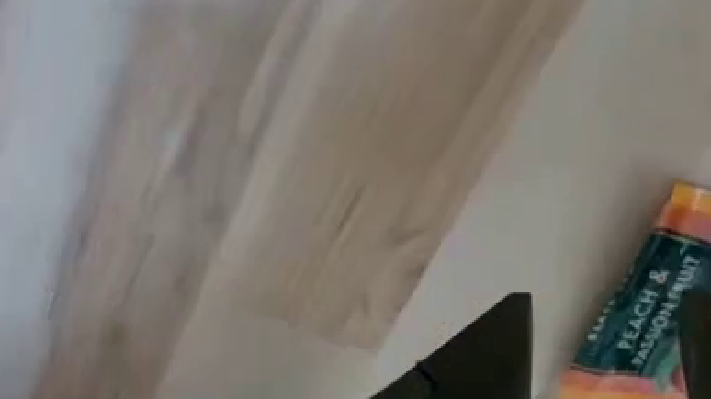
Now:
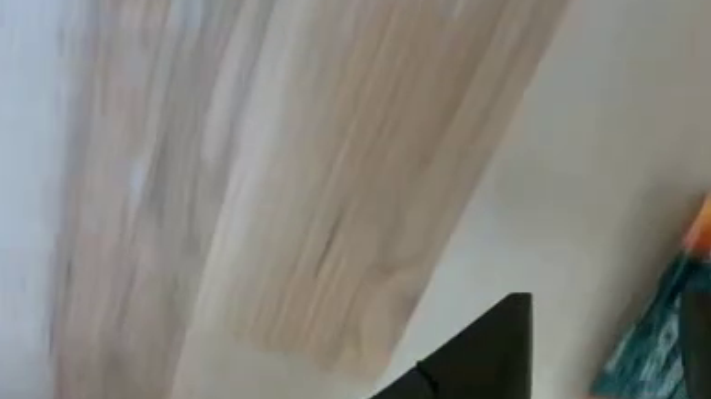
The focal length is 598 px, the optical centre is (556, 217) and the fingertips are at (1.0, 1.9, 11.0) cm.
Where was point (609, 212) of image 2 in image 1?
[596, 194]
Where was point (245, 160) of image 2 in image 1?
[278, 133]
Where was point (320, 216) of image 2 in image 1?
[342, 188]
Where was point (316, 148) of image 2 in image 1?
[347, 123]
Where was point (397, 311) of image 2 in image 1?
[405, 278]
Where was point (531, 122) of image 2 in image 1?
[539, 108]
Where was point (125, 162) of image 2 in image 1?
[160, 132]
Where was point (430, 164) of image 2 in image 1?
[449, 143]
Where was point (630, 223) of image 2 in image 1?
[613, 204]
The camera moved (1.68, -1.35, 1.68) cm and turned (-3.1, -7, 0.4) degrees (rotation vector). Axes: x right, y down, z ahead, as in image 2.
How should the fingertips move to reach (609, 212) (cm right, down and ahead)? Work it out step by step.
In image 1: (596, 194)
Lens distortion: small
Without the rotation = (596, 194) rotated by (3.1, 7, -0.4) degrees = (670, 160)
Parallax in x = 670 - 609 = 61 px
Pixels from centre = 670 - 556 = 114 px
Depth = (focal length * move right - pixels from centre * move ahead) / parallax = (598 * 1.68 - 114 * 1.68) / 61 = (1004.64 - 191.52) / 61 = 813.12 / 61 = 13.3 cm
Right of the camera = (x - centre x) * depth / focal length = (609 - 556) * 13.3 / 598 = 1.2 cm
Down from the camera = (y - centre y) * depth / focal length = (212 - 217) * 13.3 / 598 = -0.1 cm
From the fingertips = (right, down, depth) - fingertips = (1.2, -0.1, 13.3) - (1.0, 1.9, 11.0) = (0.2, -2.0, 2.3) cm
Between the fingers? no
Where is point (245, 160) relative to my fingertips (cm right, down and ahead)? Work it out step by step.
In image 1: (278, 133)
Lens distortion: small
Without the rotation = (278, 133) rotated by (3.1, 7, -0.4) degrees = (360, 106)
Parallax in x = 360 - 245 = 115 px
Pixels from centre = 360 - 556 = -196 px
Depth = (focal length * move right - pixels from centre * move ahead) / parallax = (598 * 1.68 - (-196) * 1.68) / 115 = (1004.64 - (-329.28)) / 115 = 1333.92 / 115 = 11.6 cm
Right of the camera = (x - centre x) * depth / focal length = (245 - 556) * 11.6 / 598 = -6.0 cm
Down from the camera = (y - centre y) * depth / focal length = (160 - 217) * 11.6 / 598 = -1.1 cm
From the fingertips = (right, down, depth) - fingertips = (-6.0, -1.1, 11.6) - (1.0, 1.9, 11.0) = (-7.0, -3.0, 0.6) cm
Between the fingers? no
